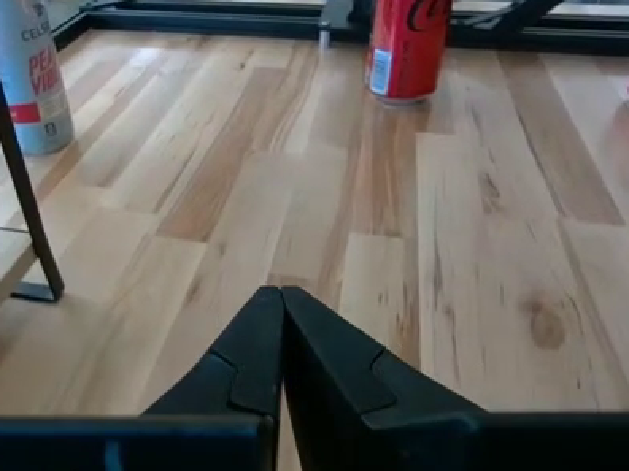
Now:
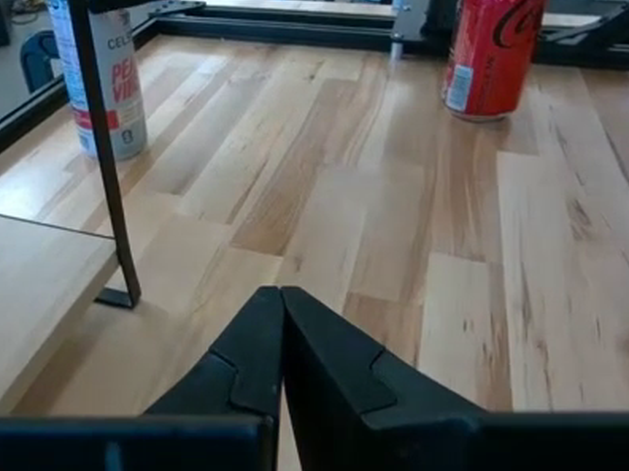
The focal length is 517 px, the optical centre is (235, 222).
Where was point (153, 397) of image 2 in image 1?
[74, 387]
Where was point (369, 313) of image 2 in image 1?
hidden
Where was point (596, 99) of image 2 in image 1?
[509, 79]
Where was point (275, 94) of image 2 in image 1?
[205, 84]
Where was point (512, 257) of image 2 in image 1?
[426, 232]
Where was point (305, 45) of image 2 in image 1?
[236, 35]
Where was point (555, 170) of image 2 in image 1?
[469, 148]
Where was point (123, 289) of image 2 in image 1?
[43, 283]
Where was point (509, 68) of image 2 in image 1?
[424, 52]
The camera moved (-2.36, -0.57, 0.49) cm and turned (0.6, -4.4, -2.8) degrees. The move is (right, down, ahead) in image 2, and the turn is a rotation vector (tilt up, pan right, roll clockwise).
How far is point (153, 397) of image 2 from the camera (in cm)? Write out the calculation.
Same point in image 1: (74, 387)
Lens distortion: small
Without the rotation = (74, 387) rotated by (-0.6, 4.4, 2.8) degrees = (108, 382)
Shift in x = 108 - 153 = -45 px
Pixels from centre = 108 - 235 = -127 px
Depth = (focal length · move right - pixels from centre · move ahead) / shift = (517 · (-2.36) - (-127) · 0.49) / (-45) = (-1220.12 - (-62.23)) / (-45) = -1157.89 / (-45) = 25.7 cm
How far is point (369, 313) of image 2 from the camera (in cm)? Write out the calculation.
Same point in image 1: hidden, so can't triangulate
Depth by eye ≈ 29.2 cm
